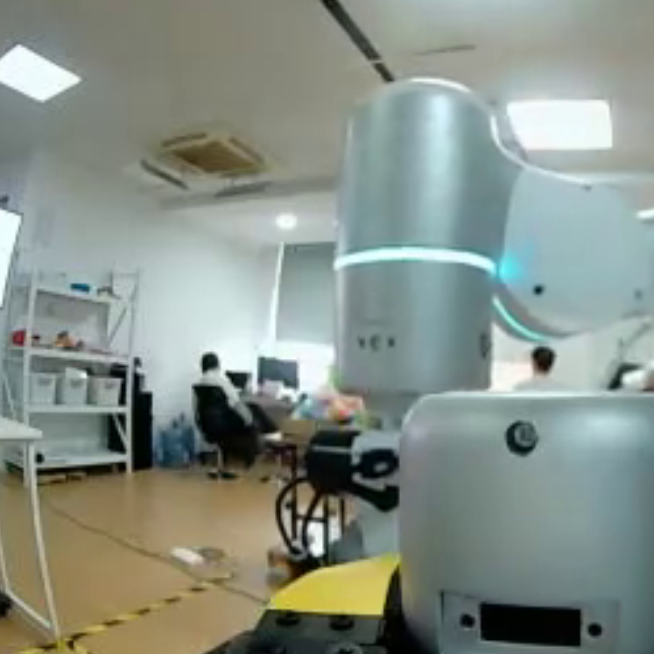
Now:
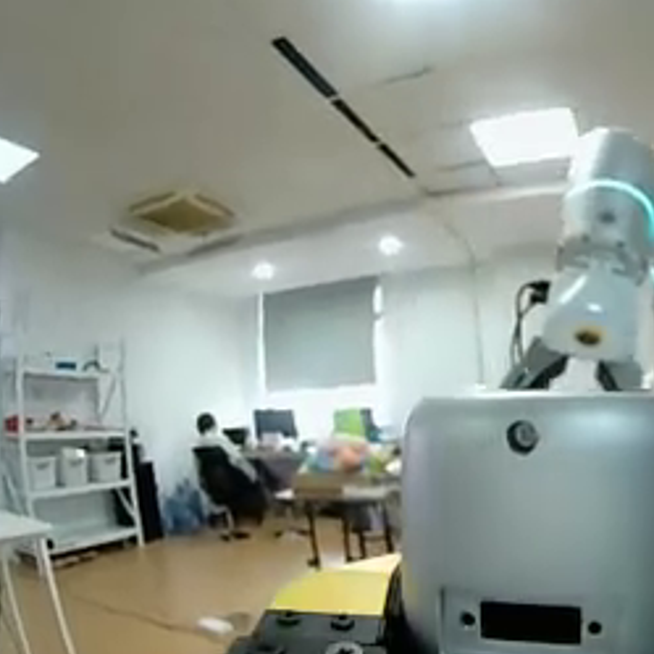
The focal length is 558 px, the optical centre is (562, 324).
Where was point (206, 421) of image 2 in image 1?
[210, 360]
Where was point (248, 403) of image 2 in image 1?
[254, 348]
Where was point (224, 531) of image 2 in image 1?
[212, 469]
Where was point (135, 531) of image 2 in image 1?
[125, 458]
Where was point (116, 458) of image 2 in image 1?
[117, 384]
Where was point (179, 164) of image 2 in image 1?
[218, 106]
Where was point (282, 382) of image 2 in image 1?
[291, 333]
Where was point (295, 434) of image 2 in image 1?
[296, 386]
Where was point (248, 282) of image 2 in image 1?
[270, 230]
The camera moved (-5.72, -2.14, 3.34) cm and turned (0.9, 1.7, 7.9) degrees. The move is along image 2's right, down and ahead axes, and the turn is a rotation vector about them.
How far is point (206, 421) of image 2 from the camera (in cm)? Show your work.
Same point in image 1: (210, 360)
Lens distortion: too large to triangulate
Estimated depth ≈ 439.4 cm
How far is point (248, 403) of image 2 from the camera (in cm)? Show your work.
Same point in image 1: (254, 348)
Lens distortion: too large to triangulate
Estimated depth ≈ 514.7 cm
